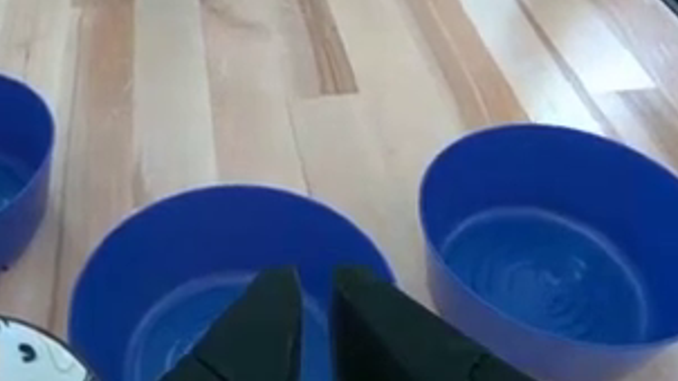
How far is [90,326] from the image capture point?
0.28 metres

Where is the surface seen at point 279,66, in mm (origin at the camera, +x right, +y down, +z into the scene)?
(-40, -80, 464)

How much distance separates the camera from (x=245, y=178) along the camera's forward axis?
0.39 m

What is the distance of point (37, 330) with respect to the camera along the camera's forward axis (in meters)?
0.24

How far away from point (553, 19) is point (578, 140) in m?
0.19

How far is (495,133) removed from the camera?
0.35 m

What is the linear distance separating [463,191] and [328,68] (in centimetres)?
14.8

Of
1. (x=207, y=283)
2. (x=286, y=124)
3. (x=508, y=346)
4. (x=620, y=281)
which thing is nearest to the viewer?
(x=508, y=346)

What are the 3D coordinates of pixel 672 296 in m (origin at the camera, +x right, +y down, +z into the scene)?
(0.141, 0.046, 0.331)

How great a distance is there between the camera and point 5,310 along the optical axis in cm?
31.5

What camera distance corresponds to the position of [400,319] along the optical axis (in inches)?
3.38

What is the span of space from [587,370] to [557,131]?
11.7cm

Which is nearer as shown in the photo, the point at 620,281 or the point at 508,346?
the point at 508,346

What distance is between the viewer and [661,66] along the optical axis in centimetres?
49.2

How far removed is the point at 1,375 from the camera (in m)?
0.25

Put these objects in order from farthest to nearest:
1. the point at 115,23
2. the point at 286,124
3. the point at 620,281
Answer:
1. the point at 115,23
2. the point at 286,124
3. the point at 620,281

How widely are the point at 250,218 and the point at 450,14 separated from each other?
10.66 inches

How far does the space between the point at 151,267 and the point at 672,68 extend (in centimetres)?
36.3

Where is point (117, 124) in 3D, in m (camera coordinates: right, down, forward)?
(-0.129, -0.039, 0.411)

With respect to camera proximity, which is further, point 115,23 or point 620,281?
point 115,23

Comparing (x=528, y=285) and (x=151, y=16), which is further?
(x=151, y=16)

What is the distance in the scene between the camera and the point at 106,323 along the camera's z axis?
11.33 inches

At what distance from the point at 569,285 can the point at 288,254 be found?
132 mm
